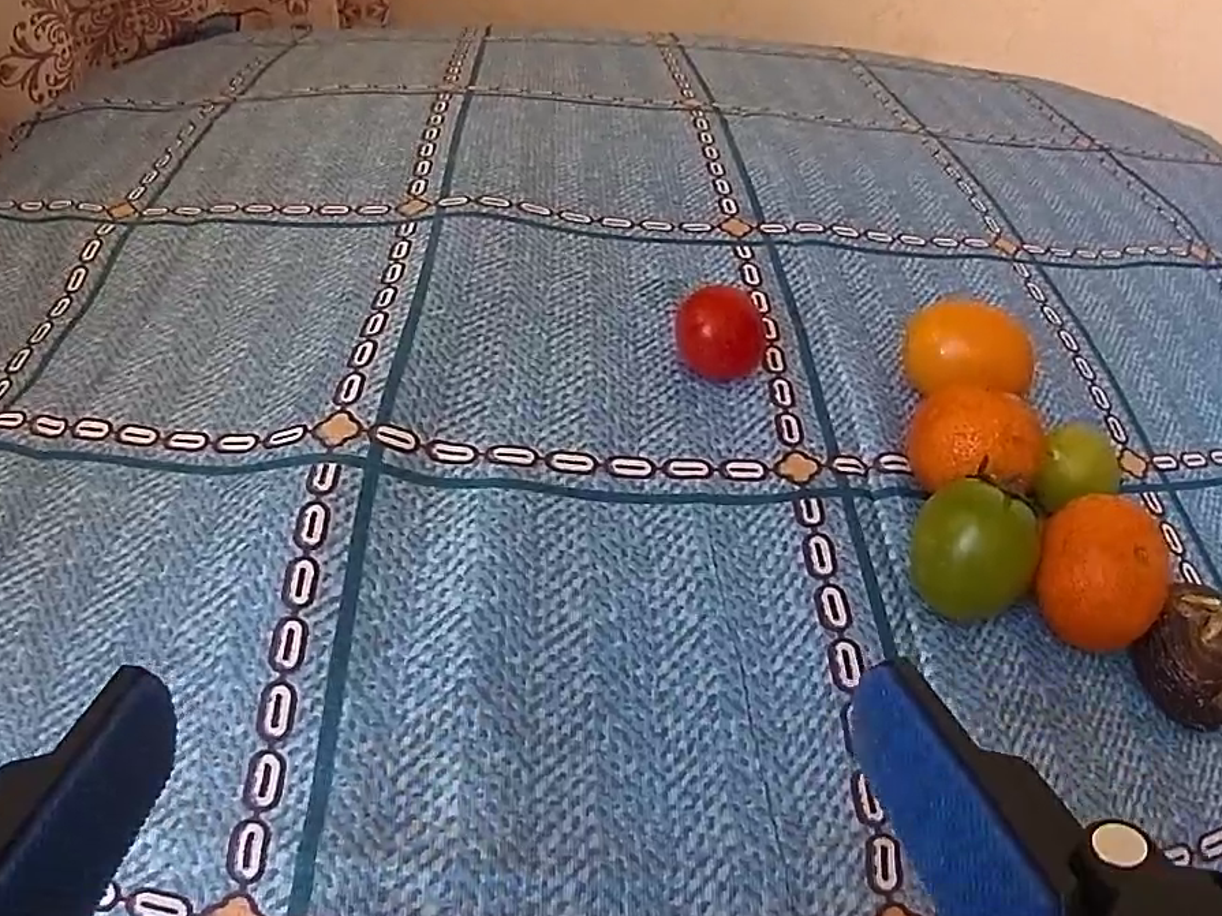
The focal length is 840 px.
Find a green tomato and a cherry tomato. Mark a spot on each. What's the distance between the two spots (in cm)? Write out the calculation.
Green tomato: at (971, 567), depth ≈ 17.2 cm
Cherry tomato: at (721, 333), depth ≈ 24.1 cm
Gap across the image ≈ 7.5 cm
Depth gap = 24.1 − 17.2 = 6.9 cm
Distance = √(gap across the image² + depth gap²) = √(7.5² + 6.9²) = 10.2 cm
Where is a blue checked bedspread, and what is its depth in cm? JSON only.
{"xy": [288, 388], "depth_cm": 24.3}
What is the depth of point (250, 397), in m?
0.24
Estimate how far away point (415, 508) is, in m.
0.21
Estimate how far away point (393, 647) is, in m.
0.18
